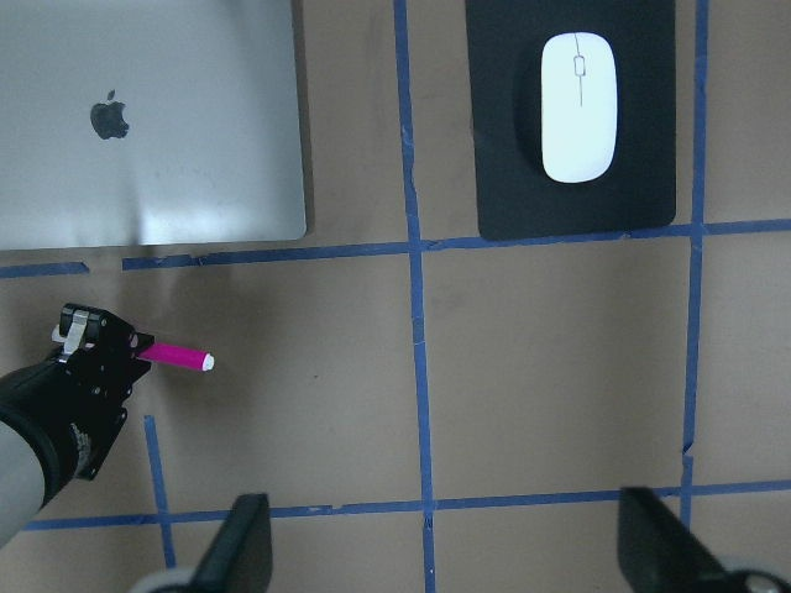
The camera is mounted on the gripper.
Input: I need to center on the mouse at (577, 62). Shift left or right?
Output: Right, I think.
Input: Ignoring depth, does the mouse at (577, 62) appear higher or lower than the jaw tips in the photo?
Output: The mouse at (577, 62) is higher in the photo.
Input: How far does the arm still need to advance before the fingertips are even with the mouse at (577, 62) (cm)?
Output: 30.0 cm from the fingertips.
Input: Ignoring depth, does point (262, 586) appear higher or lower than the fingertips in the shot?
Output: In the shot, point (262, 586) appears lower than the fingertips.
